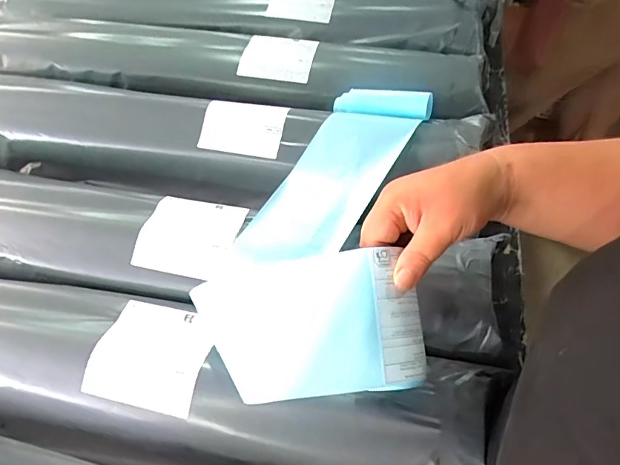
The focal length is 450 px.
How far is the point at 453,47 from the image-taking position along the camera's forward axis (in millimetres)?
662

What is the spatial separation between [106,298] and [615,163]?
473 mm

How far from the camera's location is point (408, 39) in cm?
66.1

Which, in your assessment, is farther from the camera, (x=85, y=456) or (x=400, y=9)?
(x=400, y=9)

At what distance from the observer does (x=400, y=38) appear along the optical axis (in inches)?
25.98

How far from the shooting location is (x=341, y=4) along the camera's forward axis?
0.714 meters

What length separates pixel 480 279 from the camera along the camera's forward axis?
0.430m

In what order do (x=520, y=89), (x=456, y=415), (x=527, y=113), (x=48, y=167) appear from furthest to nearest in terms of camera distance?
(x=527, y=113) > (x=520, y=89) > (x=48, y=167) > (x=456, y=415)

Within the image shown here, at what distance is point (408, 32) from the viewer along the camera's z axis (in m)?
0.664

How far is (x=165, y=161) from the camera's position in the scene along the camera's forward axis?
1.869 feet

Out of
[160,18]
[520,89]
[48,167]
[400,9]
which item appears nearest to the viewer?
[48,167]

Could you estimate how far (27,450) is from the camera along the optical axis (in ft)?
1.353

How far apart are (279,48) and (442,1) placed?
10.40 inches

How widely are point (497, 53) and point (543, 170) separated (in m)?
0.532

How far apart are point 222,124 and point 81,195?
0.610 ft

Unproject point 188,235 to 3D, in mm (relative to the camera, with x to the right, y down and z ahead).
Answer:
(-131, 4, 482)

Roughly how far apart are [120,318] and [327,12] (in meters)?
0.552

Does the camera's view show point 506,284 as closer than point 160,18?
Yes

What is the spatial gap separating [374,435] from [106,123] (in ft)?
1.678

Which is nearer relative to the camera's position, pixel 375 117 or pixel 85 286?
pixel 85 286

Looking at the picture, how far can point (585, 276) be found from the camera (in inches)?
10.75

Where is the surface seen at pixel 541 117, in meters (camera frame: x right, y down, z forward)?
(0.942, -0.469, 1.820)

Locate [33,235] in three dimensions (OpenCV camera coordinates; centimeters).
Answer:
(-29.8, 0.3, 48.2)
